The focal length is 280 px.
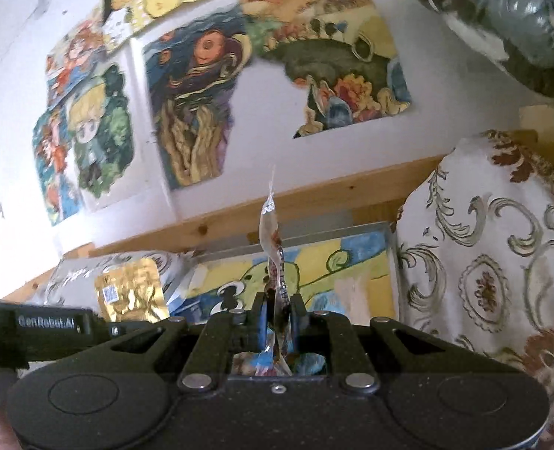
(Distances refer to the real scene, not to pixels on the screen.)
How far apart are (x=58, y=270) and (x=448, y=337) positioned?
67.3 centimetres

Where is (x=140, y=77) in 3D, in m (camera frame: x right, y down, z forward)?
(-0.324, -0.353, 0.537)

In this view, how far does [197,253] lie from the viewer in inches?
21.06

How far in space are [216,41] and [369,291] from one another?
55.4cm

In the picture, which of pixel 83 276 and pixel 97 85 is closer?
pixel 83 276

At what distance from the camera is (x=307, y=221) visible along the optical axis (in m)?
0.48

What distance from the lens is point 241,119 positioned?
0.53 metres

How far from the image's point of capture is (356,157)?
500 millimetres

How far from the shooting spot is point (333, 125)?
1.622ft

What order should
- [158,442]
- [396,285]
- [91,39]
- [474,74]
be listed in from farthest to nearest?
[91,39] → [474,74] → [396,285] → [158,442]

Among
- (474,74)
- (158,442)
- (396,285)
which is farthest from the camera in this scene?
(474,74)

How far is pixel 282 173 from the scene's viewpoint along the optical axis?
537 mm

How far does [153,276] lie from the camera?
0.710 ft

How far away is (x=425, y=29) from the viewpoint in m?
0.40

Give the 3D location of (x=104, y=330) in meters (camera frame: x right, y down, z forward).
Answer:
(-0.096, 0.057, 0.125)

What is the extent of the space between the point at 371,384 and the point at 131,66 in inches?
29.46

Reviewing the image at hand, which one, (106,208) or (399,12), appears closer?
(399,12)

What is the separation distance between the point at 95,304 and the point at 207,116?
42.3 cm

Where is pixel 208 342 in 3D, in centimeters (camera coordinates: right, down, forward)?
(-2.0, 3.3, 7.3)

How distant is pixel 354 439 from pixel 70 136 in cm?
90.5

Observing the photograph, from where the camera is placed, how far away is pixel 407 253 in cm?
30.7

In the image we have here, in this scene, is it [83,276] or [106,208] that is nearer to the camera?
[83,276]

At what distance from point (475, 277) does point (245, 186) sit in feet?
1.46
